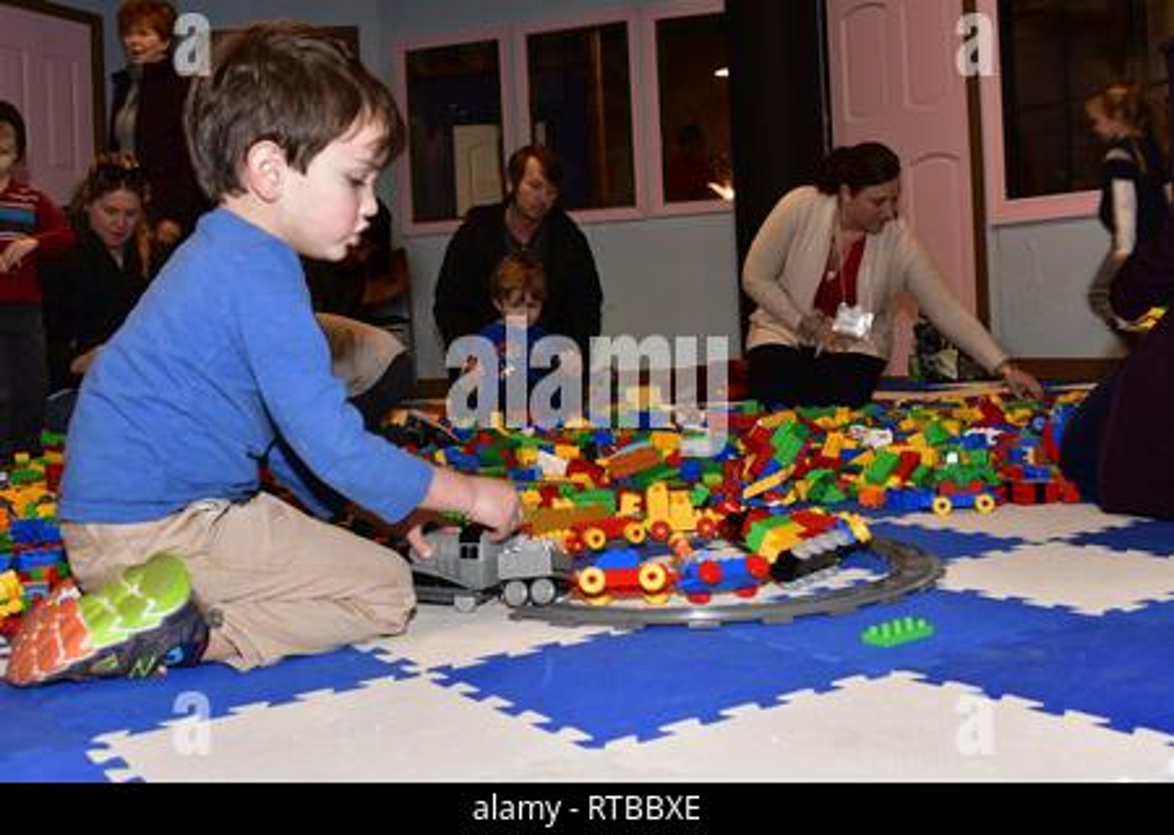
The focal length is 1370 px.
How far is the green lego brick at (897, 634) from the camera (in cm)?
153.2
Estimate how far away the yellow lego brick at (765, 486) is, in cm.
252.5
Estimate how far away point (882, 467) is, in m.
2.626
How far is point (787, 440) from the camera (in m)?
2.801
